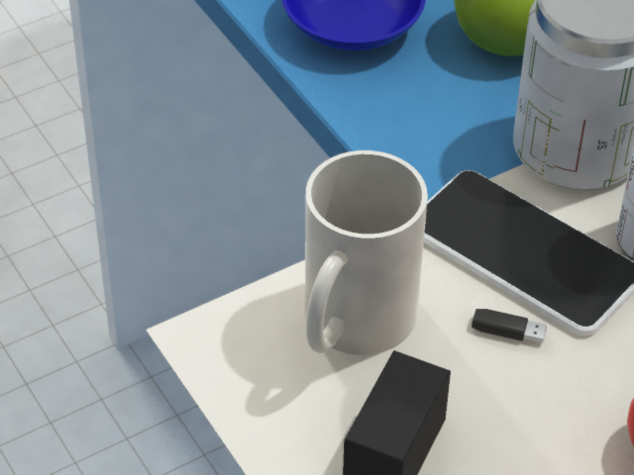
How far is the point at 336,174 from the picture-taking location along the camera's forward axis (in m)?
1.024

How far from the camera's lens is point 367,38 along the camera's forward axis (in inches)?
48.85

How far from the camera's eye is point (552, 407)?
3.366 feet

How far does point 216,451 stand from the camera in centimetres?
180.8

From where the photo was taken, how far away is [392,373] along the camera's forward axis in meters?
0.981

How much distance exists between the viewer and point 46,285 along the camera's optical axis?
77.09 inches

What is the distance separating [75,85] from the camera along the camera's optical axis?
85.87 inches

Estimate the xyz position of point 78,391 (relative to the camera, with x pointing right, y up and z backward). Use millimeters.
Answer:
(-254, -164, -1858)

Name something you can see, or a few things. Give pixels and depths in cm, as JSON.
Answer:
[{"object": "phone", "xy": [528, 252], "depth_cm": 109.7}, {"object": "box", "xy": [398, 419], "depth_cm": 96.0}]

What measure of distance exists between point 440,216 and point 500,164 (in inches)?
2.82

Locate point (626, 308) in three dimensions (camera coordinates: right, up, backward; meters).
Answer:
(0.191, -0.044, -1.078)

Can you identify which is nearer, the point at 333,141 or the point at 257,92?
the point at 333,141

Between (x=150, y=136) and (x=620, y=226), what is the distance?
2.313 feet

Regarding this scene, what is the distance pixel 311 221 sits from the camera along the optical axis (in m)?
0.992

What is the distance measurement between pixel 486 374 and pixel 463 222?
0.384 feet

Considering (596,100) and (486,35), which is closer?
(596,100)

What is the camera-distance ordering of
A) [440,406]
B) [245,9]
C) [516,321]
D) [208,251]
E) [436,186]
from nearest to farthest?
[440,406]
[516,321]
[436,186]
[245,9]
[208,251]

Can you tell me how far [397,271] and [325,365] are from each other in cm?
8.2
